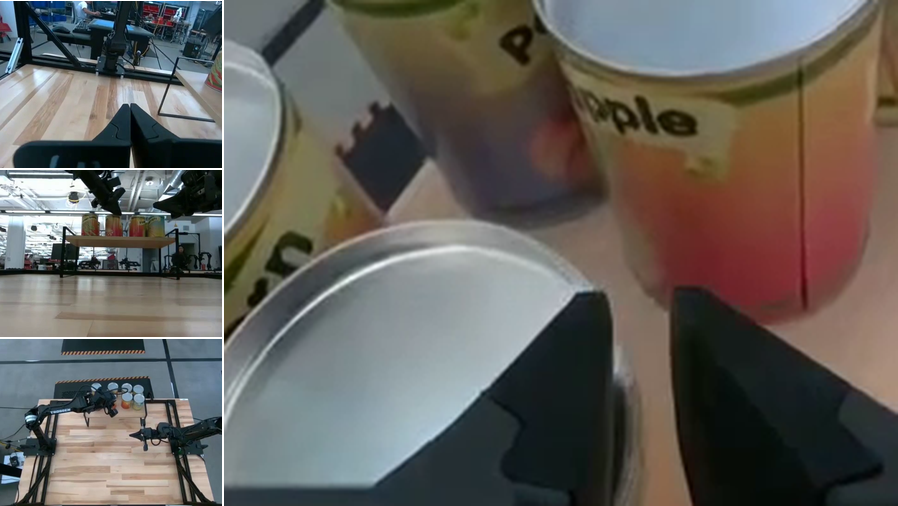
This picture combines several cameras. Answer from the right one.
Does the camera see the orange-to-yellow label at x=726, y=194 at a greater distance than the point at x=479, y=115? No
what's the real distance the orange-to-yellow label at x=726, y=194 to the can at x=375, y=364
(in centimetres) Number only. 7
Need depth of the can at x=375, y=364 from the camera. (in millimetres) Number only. 134
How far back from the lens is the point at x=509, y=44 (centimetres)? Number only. 18
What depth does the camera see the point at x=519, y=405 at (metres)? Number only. 0.07
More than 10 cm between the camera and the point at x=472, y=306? Yes
